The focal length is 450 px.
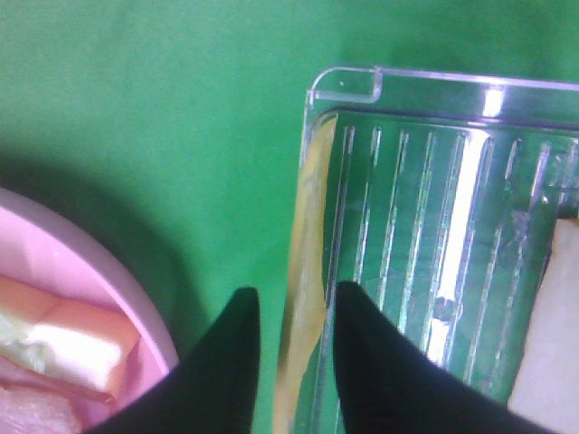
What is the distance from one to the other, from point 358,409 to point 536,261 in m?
0.138

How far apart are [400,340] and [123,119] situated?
0.144 m

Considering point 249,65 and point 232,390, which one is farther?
point 249,65

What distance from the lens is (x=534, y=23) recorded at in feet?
0.557

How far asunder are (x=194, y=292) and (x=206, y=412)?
14.3cm

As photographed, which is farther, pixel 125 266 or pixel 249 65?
pixel 125 266

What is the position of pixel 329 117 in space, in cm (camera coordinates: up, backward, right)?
(3.3, -18.2, 1.6)

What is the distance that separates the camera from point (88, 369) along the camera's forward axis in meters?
0.190

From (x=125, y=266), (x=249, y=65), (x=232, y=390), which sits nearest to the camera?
(x=232, y=390)

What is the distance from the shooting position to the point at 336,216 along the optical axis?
0.634ft

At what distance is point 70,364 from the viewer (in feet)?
0.621

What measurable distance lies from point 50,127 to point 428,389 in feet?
0.585

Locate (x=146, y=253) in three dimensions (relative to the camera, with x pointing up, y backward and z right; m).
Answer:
(-0.023, -0.202, -0.064)

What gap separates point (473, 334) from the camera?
0.203 m

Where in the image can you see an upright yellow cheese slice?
[306, 263]

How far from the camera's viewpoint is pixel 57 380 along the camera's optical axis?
7.33 inches

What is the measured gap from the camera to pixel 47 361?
7.36 inches

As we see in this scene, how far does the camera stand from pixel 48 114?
18.6 centimetres
